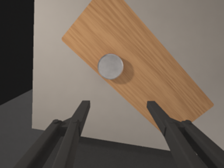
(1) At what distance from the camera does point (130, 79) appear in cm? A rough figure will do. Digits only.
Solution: 44
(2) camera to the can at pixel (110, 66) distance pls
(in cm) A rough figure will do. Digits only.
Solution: 39
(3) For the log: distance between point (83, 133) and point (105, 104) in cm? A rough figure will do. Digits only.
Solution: 17
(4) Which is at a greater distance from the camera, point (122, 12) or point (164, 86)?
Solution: point (164, 86)
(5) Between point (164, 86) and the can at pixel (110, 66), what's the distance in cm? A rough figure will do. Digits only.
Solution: 22
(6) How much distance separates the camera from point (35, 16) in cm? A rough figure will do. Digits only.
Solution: 38
